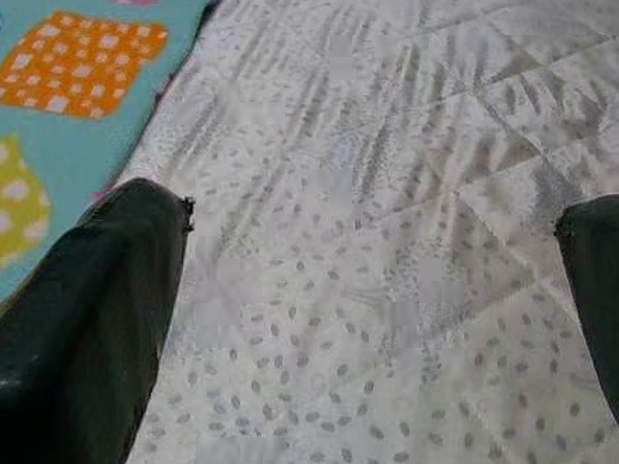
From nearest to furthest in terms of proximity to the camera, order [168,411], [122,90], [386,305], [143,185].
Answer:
[143,185]
[168,411]
[386,305]
[122,90]

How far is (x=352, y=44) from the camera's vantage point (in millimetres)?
555

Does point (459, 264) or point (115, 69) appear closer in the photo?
point (459, 264)

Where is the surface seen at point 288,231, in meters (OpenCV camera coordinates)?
(-0.015, -0.001, 0.418)

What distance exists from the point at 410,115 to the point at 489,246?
14.6 cm

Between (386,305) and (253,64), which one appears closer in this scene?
(386,305)

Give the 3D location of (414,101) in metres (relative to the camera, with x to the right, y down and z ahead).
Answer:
(0.094, -0.117, 0.505)

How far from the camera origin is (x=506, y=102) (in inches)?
20.01

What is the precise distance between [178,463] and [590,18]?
585 mm

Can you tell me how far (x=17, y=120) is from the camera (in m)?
0.480

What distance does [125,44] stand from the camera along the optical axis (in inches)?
21.39

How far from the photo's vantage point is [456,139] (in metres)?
0.478

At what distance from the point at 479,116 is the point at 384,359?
24.8cm

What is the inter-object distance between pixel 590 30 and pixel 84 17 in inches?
20.72

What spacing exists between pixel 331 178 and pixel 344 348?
14.2cm

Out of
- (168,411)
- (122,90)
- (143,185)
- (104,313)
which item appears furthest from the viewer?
(122,90)

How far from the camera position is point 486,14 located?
59.3 centimetres

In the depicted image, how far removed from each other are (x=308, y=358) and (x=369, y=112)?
0.232 meters

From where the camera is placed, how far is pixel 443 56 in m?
0.546

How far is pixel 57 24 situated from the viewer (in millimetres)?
560

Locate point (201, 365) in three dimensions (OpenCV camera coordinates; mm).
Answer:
(-65, 81, 359)

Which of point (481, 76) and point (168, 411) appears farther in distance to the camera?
point (481, 76)

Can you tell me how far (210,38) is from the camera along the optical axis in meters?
0.554
